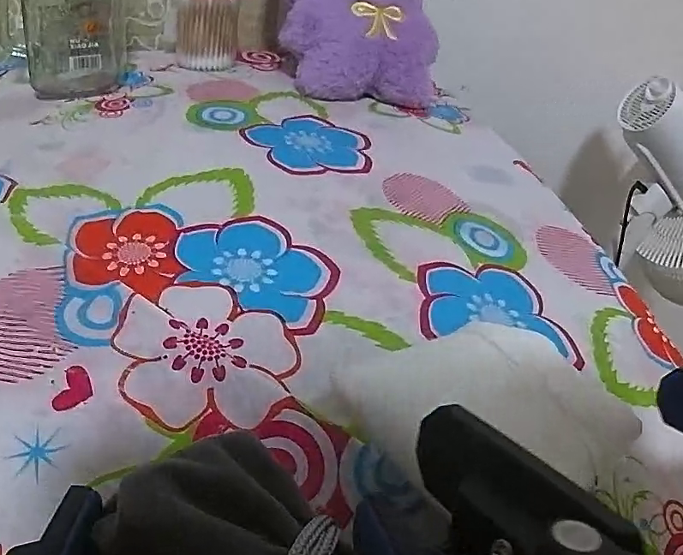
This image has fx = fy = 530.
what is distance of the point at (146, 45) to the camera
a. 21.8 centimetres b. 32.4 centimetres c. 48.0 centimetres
c

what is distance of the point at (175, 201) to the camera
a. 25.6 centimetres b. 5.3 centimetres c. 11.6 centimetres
a

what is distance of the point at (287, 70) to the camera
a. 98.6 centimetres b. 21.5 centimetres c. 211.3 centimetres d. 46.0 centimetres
d

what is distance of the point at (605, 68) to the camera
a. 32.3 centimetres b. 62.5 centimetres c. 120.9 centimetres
b

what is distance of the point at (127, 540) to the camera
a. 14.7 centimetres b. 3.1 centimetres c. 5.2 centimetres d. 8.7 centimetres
d

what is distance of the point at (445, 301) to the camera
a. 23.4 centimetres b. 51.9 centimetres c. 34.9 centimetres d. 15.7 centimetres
a

